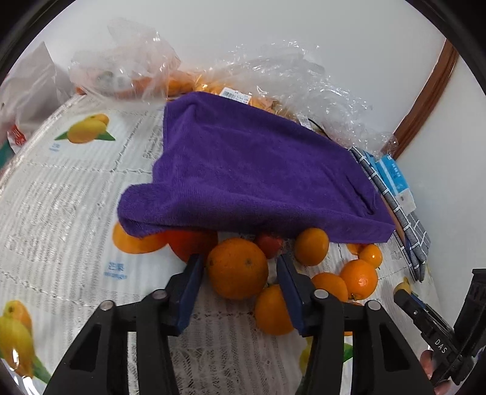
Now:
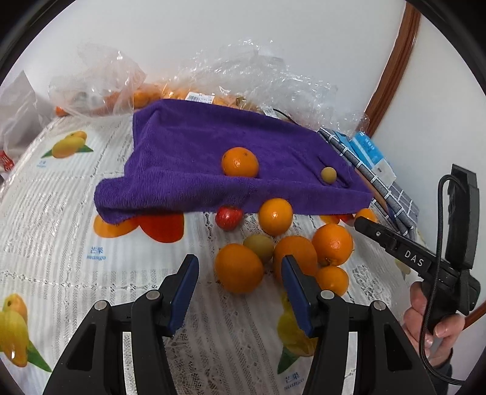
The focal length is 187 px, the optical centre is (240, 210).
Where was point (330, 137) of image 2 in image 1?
[361, 158]
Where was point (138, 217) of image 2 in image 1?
[167, 233]
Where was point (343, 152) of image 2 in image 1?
[372, 176]
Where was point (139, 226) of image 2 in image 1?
[167, 245]
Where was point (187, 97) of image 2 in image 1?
[222, 93]
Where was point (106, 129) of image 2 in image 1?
[131, 116]
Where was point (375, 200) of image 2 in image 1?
[395, 230]
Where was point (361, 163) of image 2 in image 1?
[387, 190]
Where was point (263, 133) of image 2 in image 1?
[298, 145]
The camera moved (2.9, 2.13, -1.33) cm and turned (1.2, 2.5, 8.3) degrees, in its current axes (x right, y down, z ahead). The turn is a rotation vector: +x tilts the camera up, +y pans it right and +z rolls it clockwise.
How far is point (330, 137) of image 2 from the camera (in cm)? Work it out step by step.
Match in image 1: (361, 158)
Lens distortion: too large to triangulate
Depth ≈ 35.3 cm
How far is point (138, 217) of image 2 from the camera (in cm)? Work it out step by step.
Match in image 1: (167, 233)
Lens distortion: too large to triangulate
Depth ≈ 14.1 cm
